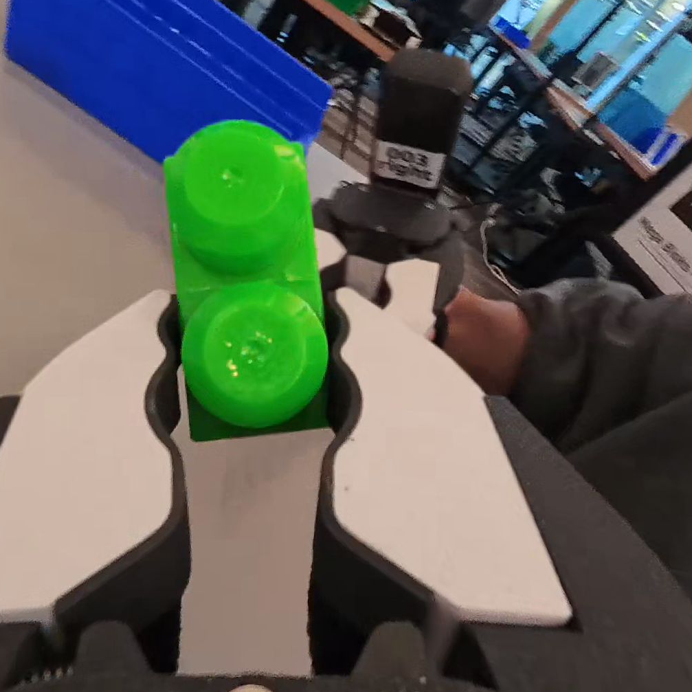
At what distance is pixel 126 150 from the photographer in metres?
0.49

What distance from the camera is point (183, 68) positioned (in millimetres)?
443

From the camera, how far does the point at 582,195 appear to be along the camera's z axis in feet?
12.15

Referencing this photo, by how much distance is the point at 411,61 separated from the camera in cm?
28.4

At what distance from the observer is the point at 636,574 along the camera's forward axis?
0.237 ft

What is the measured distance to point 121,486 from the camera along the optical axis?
7.2 cm

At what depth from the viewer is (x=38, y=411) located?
0.271 feet

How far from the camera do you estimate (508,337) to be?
518 millimetres

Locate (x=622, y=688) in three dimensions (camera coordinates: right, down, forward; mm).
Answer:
(26, 34, 61)

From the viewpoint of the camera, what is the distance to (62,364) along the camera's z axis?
93 millimetres
